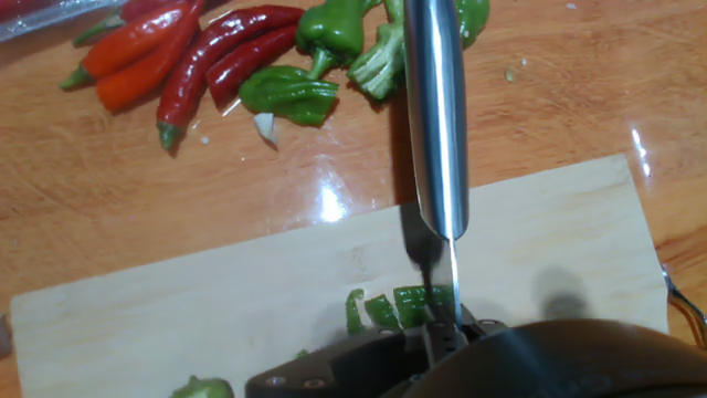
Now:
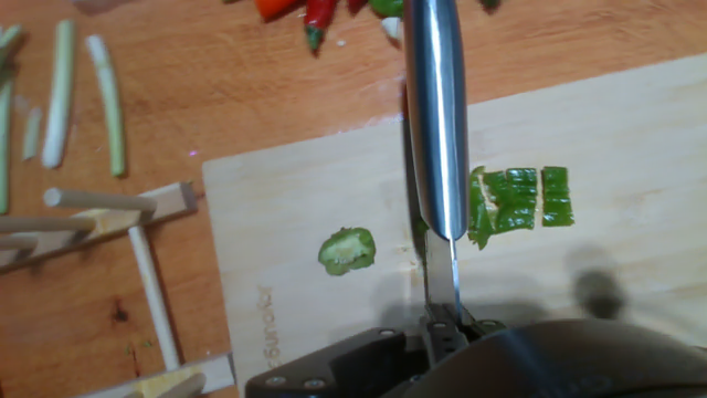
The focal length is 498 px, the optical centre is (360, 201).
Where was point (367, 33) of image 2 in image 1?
[237, 130]
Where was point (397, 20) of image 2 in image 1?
[271, 116]
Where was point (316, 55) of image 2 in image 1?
[173, 154]
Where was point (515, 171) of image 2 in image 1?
[403, 292]
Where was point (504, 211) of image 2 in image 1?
hidden
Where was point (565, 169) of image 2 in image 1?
hidden
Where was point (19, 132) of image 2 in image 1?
out of view
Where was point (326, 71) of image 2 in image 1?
[186, 172]
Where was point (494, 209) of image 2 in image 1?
hidden
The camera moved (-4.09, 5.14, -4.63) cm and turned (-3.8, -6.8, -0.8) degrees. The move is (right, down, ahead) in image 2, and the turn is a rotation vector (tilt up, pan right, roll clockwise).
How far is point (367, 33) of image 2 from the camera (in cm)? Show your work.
In image 1: (237, 130)
Lens distortion: small
With the camera's turn undone = (237, 130) rotated by (3.8, 6.8, 0.8) degrees = (298, 97)
Disparity in x = 298 − 367 = -69 px
Pixels from centre = 298 − 360 = -62 px
Depth = (focal length × move right − pixels from centre × move ahead) / disparity = (498 × (-4.09) − (-62) × (-4.63)) / (-69) = (-2036.82 − 287.06) / (-69) = -2323.88 / (-69) = 33.7 cm
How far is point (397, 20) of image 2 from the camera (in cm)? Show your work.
In image 1: (271, 116)
Lens distortion: small
With the camera's turn undone = (271, 116) rotated by (3.8, 6.8, 0.8) degrees = (332, 82)
Disparity in x = 332 − 397 = -65 px
Pixels from centre = 332 − 360 = -28 px
Depth = (focal length × move right − pixels from centre × move ahead) / disparity = (498 × (-4.09) − (-28) × (-4.63)) / (-65) = (-2036.82 − 129.64) / (-65) = -2166.46 / (-65) = 33.3 cm
